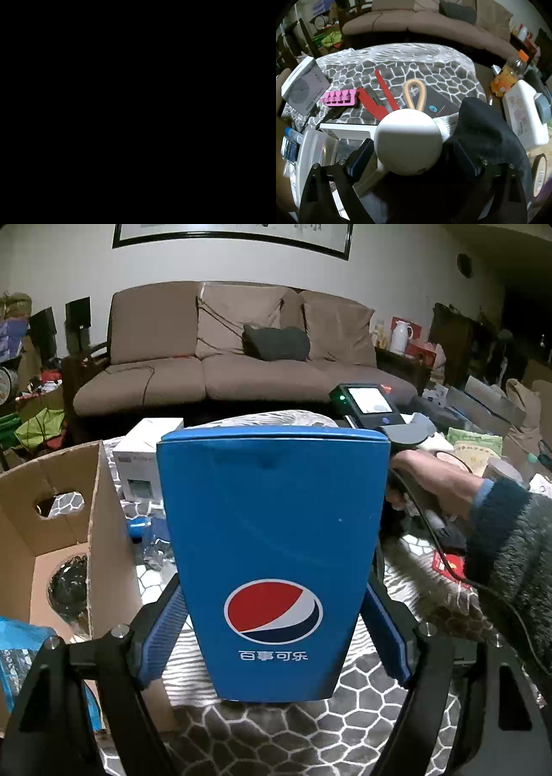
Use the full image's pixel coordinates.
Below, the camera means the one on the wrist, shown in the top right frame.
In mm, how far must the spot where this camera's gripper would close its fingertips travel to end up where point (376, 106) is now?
85

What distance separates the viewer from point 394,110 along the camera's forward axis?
0.522ft

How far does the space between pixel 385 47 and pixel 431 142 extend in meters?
0.276

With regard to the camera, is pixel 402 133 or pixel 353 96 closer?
pixel 402 133

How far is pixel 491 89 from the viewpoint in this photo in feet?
0.811

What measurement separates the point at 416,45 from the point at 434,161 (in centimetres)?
29.6

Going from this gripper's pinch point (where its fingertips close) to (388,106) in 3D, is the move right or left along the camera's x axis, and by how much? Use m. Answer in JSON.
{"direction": "left", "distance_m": 0.043}

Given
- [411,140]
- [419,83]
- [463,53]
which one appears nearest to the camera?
[411,140]

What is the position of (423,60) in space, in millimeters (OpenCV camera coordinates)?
(27, -136, 262)

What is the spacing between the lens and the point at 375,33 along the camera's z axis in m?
0.649

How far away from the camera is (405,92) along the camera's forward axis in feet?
0.659

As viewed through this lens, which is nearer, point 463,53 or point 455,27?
point 455,27

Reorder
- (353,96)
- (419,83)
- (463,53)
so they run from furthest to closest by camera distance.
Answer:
(463,53)
(419,83)
(353,96)

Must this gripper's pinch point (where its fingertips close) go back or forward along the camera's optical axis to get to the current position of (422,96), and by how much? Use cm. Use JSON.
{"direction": "forward", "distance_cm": 6.3}

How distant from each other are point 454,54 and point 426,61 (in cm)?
10.2

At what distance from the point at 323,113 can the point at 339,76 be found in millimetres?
118

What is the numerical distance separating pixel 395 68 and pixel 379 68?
41mm

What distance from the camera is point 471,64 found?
275 mm

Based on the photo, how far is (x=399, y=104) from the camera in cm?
19.7

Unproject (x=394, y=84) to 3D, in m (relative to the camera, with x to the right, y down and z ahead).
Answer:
(-0.039, -0.055, 0.218)

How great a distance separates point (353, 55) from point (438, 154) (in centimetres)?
33.8

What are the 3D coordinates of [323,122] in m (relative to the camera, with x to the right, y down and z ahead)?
(-0.178, 0.024, 0.156)

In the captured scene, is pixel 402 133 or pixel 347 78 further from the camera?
pixel 347 78

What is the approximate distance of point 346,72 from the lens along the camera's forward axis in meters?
0.241

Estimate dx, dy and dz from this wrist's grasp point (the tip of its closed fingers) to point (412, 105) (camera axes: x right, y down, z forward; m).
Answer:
(-0.002, -0.047, 0.057)

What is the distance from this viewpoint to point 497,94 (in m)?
0.234

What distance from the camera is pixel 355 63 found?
9.87 inches
